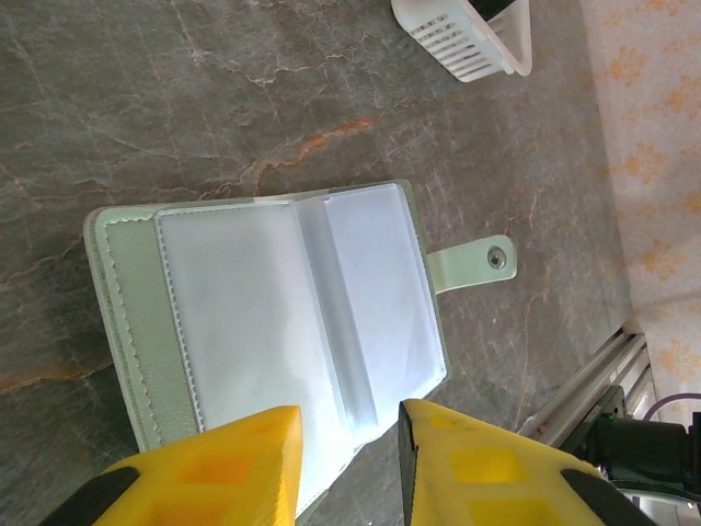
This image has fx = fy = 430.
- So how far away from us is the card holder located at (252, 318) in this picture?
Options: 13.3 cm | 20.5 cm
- 13.3 cm
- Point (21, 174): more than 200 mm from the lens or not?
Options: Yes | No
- No
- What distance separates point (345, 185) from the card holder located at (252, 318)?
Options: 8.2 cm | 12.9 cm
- 8.2 cm
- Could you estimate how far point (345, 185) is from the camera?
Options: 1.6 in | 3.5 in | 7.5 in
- 7.5 in
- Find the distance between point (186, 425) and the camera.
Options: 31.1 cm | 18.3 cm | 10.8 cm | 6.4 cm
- 10.8 cm
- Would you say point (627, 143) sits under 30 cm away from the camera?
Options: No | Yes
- No
